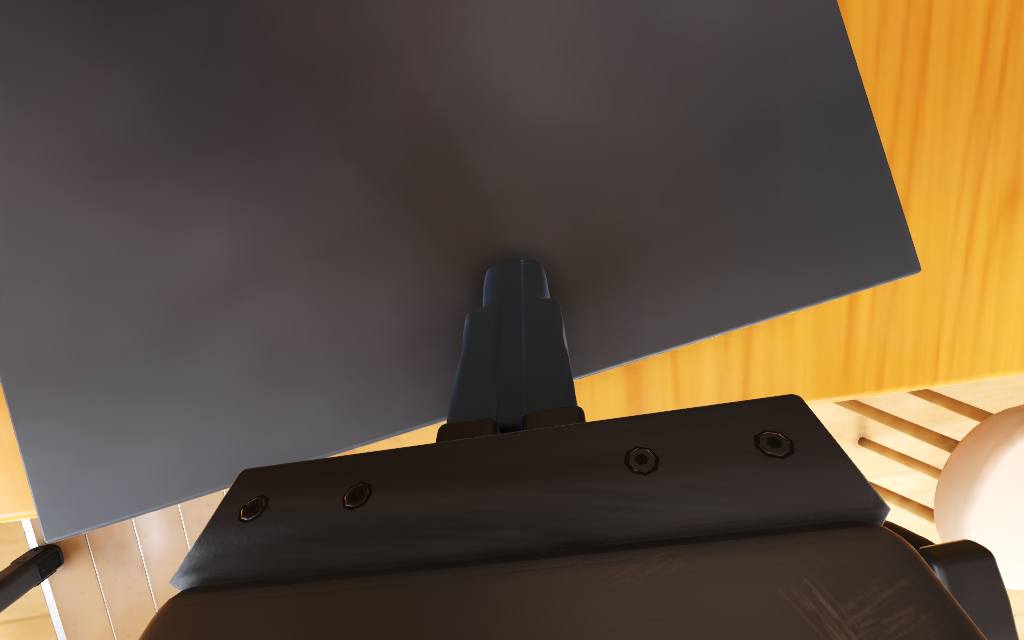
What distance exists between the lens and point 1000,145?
0.806 ft

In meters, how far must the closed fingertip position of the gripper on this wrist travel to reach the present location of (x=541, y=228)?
0.03

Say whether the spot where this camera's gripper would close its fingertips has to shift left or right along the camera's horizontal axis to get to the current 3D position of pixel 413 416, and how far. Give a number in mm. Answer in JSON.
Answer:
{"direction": "left", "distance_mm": 41}

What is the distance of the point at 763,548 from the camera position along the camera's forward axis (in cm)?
4.6

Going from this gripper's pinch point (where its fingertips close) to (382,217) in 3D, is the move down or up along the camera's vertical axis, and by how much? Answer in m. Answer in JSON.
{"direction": "up", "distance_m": 0.030}

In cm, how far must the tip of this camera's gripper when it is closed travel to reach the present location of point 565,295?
2.1

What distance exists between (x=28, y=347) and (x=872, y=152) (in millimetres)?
336

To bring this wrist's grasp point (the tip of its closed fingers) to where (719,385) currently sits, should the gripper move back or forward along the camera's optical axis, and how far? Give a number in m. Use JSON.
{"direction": "forward", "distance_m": 0.094}

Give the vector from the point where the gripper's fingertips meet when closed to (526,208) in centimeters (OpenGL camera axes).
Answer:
(0.3, 3.5, -1.0)

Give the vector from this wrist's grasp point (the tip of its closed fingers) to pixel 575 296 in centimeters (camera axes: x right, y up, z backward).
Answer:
(2.2, 0.0, -1.0)

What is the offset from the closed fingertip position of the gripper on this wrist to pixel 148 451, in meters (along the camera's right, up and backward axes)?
(-0.136, -0.057, 0.002)

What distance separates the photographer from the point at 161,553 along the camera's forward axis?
0.85 meters

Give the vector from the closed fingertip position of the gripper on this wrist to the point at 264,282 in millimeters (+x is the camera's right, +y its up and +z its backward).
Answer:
(-96, 5, -3)

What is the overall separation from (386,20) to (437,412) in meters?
0.15

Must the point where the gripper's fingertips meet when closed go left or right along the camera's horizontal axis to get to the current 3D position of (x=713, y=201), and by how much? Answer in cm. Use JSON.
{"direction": "right", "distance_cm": 7.9}

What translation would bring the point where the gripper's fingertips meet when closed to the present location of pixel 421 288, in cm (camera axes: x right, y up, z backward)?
(-3.8, 0.3, -0.7)

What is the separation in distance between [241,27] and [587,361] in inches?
7.28

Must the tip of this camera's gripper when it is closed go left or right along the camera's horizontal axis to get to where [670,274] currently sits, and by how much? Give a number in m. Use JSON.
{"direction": "right", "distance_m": 0.060}

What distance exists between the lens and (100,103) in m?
0.15

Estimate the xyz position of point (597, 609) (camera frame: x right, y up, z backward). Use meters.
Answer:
(0.009, -0.031, -0.044)
